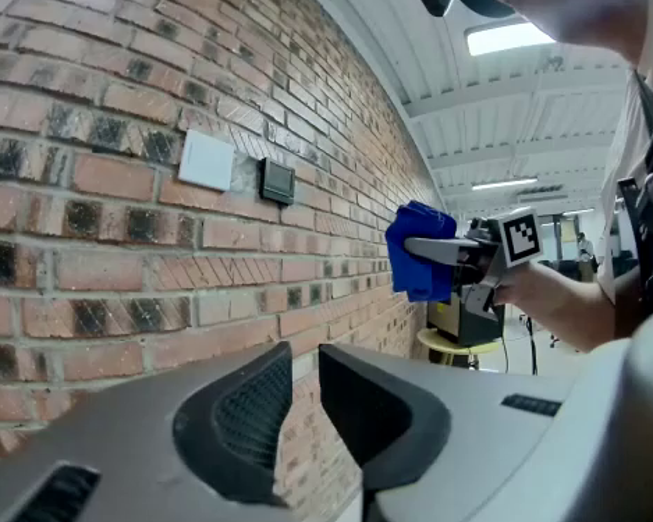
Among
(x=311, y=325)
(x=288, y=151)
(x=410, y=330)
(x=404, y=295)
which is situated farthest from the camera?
(x=410, y=330)

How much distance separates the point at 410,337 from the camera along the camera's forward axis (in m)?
1.45

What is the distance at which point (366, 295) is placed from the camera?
0.80 m

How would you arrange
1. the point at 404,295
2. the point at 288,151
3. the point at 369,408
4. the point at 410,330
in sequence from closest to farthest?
the point at 369,408
the point at 288,151
the point at 404,295
the point at 410,330

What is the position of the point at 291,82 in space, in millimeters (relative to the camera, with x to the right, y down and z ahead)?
(-82, -482, 448)

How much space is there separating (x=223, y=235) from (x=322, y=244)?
11.27 inches

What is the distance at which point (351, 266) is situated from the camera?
0.70m

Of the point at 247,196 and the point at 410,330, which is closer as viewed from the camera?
the point at 247,196

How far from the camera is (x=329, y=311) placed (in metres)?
0.59

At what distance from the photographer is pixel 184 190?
0.870 ft

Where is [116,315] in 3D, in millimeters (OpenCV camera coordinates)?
(-268, 78, 193)

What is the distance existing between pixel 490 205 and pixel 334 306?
4200 mm

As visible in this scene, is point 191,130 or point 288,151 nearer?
point 191,130

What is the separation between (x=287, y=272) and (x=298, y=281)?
0.04 m

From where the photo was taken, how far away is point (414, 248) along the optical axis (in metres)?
0.29

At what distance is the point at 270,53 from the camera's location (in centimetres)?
38.0

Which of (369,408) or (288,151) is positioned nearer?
(369,408)

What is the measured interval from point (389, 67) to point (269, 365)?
201.0cm

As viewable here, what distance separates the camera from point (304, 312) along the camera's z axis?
50.6cm

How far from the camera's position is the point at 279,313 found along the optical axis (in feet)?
1.44

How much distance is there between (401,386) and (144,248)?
1.045 ft

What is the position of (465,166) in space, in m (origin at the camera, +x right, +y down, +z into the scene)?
(2.059, -1.322, 2.639)

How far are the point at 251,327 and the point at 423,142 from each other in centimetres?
289.4
